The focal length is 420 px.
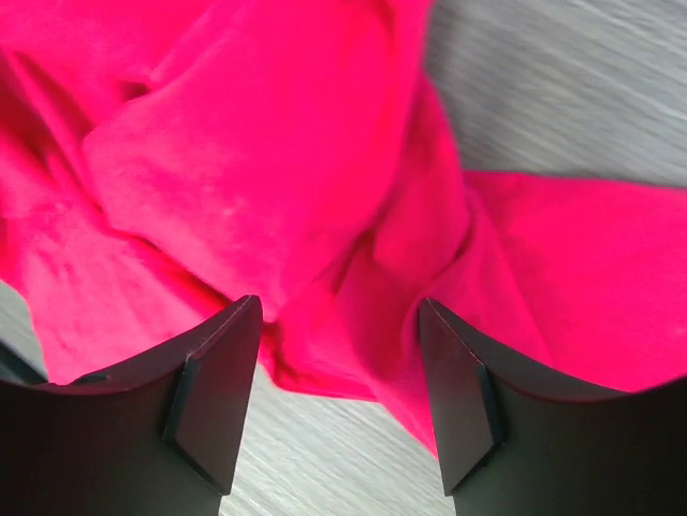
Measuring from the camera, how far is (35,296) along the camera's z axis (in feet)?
0.875

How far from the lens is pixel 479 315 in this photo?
0.167m

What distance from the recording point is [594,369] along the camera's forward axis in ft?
0.578

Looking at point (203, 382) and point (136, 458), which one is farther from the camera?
point (203, 382)

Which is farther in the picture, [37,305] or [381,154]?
[37,305]

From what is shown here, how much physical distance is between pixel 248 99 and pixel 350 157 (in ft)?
0.137

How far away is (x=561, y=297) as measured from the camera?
17.3 centimetres

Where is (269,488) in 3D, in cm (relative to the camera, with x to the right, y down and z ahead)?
(-4.5, 13.9, 25.1)

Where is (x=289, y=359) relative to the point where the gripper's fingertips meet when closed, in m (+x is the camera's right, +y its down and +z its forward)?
(-0.025, 0.033, 0.061)

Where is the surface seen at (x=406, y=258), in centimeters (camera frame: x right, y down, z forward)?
(2.4, 0.0, 16.4)

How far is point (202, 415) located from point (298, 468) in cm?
17.4

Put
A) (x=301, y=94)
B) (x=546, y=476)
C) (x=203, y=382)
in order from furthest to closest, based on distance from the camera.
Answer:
(x=301, y=94)
(x=203, y=382)
(x=546, y=476)

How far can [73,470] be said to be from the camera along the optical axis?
54 millimetres

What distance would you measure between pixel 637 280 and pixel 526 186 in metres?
0.055

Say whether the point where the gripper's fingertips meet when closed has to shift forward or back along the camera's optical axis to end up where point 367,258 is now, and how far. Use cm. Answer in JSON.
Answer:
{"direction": "forward", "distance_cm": 2.2}

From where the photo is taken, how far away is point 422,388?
167 millimetres

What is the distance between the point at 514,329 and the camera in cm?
17.0

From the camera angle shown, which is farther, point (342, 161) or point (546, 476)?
point (342, 161)

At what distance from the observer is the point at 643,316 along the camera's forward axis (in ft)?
0.537

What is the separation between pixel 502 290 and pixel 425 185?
53mm

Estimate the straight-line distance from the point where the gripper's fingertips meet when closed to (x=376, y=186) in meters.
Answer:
0.047

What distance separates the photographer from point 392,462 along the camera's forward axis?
220 mm

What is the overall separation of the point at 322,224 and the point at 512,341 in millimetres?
90

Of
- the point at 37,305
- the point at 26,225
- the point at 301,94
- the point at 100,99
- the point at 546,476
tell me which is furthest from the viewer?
the point at 37,305

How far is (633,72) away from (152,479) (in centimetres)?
18.9

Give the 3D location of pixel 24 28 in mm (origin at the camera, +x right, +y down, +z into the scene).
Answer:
(-118, -84, 153)

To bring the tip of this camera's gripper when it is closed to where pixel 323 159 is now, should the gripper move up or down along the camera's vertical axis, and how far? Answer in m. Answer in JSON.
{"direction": "up", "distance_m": 0.053}
